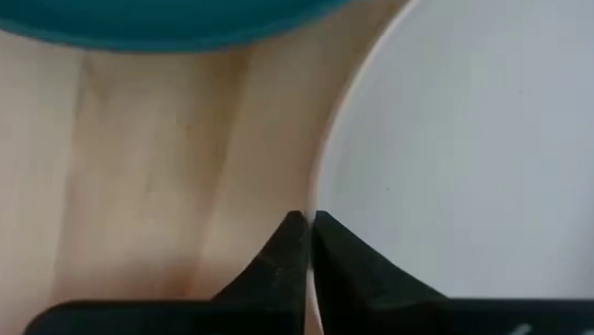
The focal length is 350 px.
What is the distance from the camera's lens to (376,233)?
133 mm

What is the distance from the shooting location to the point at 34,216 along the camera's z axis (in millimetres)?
113

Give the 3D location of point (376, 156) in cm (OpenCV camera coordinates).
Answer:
(2.8, -0.4, 12.7)

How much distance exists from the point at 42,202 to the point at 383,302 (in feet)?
0.367

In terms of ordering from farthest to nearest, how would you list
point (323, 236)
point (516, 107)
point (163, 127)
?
point (516, 107)
point (163, 127)
point (323, 236)

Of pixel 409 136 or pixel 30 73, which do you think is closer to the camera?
pixel 30 73

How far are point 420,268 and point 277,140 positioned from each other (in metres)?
0.076

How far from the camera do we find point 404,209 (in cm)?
13.4

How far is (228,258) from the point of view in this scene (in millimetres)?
130

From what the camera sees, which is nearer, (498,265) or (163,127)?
(163,127)

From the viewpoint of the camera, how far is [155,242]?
123 millimetres

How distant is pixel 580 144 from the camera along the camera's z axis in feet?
0.477

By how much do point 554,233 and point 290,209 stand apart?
0.113m

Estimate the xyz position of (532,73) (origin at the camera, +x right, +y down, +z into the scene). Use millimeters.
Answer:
(86, -35, 134)

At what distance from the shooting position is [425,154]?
0.132 meters

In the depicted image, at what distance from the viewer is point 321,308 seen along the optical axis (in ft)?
0.301

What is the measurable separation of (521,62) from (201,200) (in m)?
0.125

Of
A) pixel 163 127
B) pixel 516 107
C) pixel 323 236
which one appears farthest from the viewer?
pixel 516 107

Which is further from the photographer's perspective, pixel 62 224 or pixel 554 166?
pixel 554 166

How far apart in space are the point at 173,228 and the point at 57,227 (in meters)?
0.038

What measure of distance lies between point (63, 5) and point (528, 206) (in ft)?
0.587

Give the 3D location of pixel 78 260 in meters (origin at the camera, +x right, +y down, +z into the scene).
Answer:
(-0.076, 0.032, 0.119)

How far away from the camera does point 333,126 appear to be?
12.2 centimetres
